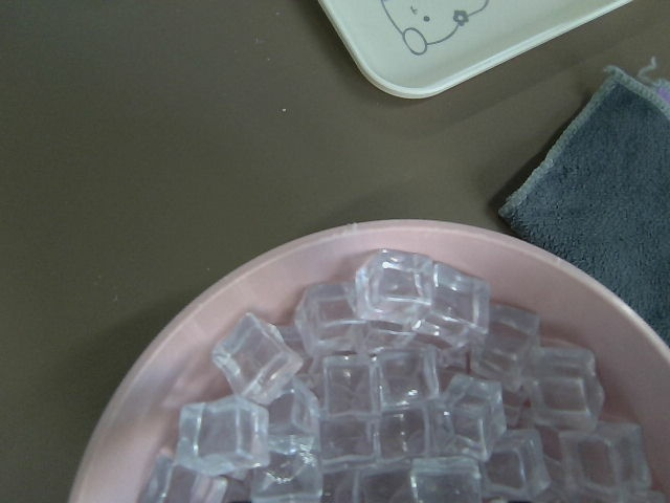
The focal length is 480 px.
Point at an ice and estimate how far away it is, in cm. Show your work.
Position in the image: (254, 358)
Edge pixels: (229, 334), (283, 386)
Apparent size = √((283 - 229)² + (386 - 334)²) = 75 px
Actual size ≈ 2.8 cm
Distance = focal length × actual size / apparent size = 480 × 2.8 / 75 = 17.9 cm
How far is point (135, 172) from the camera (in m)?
0.257
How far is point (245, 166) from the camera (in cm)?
26.1
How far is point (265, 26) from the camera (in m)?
0.282
